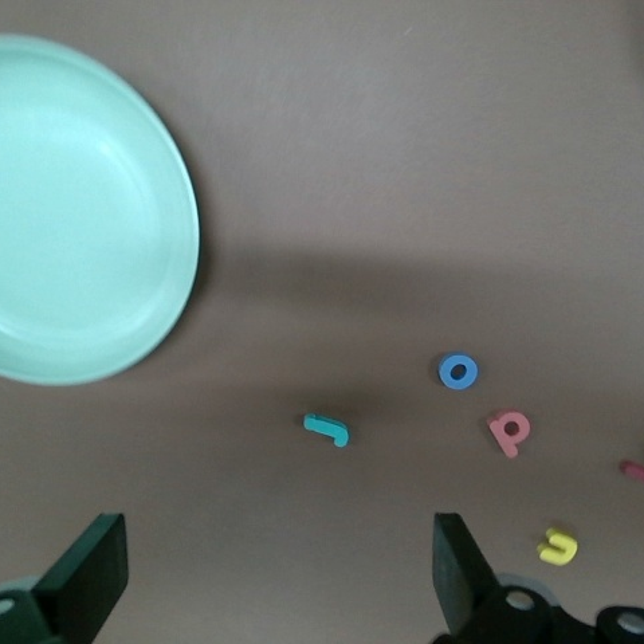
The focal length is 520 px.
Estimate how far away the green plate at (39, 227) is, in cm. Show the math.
Real size ~ 20.0 cm
Edge pixels: (39, 39), (39, 383)
Size in pixels = 383 - 39 = 344 px
Distance = focal length * real size / size in pixels = 520 * 20.0 / 344 = 30.2 cm
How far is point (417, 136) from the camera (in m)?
0.311
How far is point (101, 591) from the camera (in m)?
0.132
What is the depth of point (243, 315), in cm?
34.3
